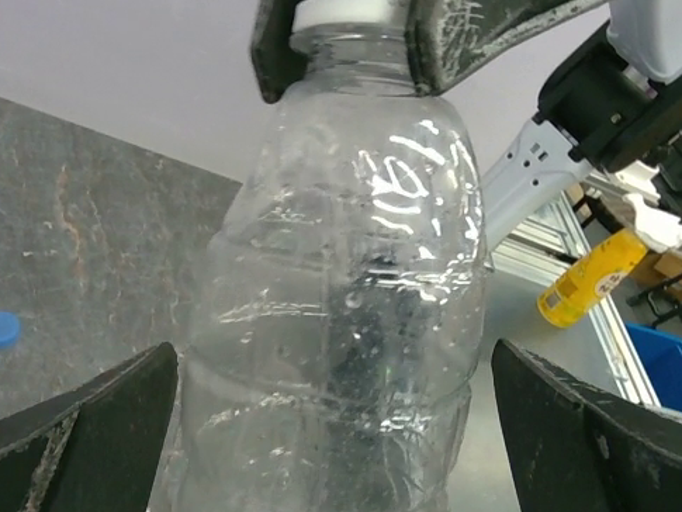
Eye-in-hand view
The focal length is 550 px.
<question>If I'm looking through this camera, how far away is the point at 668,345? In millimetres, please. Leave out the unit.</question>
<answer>1789</answer>
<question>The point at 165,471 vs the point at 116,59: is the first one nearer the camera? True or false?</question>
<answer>true</answer>
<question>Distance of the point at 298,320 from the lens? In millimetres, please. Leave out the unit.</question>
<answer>96</answer>
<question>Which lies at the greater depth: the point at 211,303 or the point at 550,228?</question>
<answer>point at 550,228</answer>
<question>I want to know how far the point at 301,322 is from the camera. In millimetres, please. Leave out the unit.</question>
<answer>96</answer>
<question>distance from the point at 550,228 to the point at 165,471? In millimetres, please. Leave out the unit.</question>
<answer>897</answer>
